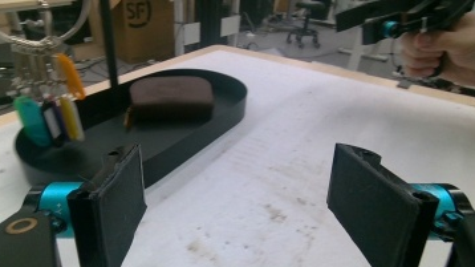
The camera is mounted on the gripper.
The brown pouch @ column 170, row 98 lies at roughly 36 cm from the camera.
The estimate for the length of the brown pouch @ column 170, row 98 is 10 cm.
